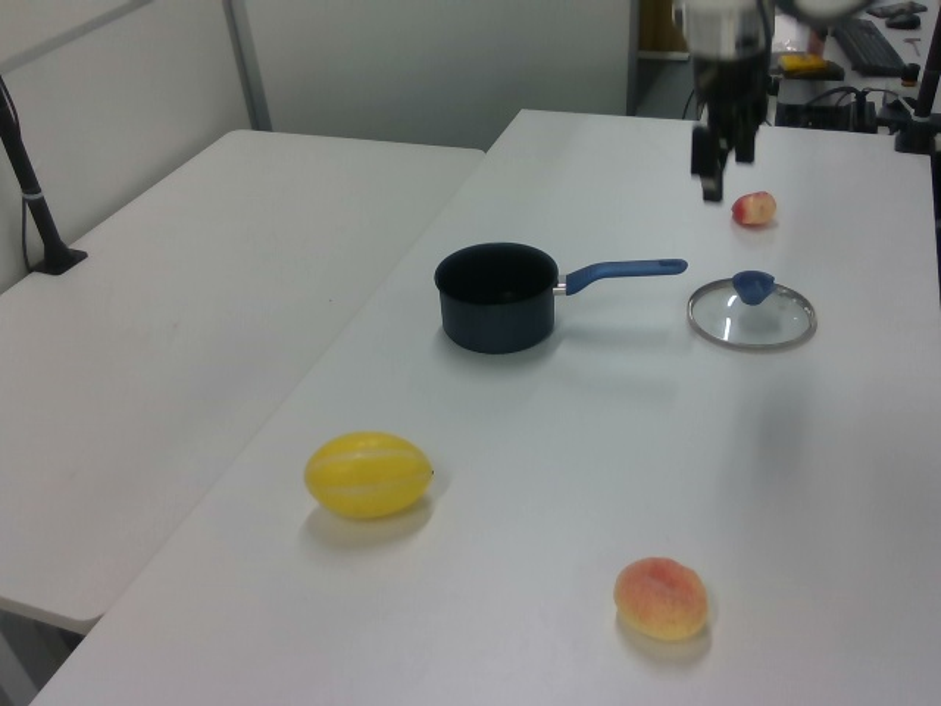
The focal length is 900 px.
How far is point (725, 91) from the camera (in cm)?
93.1
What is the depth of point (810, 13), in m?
0.784
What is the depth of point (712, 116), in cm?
95.6
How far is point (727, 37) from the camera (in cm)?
88.8
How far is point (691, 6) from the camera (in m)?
0.894
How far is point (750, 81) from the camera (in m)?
0.924
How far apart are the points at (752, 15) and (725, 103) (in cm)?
9.4
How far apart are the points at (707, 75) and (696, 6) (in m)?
0.073
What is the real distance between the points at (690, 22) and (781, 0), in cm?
13.2
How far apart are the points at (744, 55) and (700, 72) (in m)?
0.046
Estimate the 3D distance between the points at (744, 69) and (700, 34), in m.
0.059
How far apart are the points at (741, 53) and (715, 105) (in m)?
0.056
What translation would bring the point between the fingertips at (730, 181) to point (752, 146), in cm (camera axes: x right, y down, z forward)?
2.7, -4.2, 0.5
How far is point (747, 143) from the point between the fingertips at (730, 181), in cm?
5.1
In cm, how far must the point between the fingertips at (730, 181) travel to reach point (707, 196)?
5.6
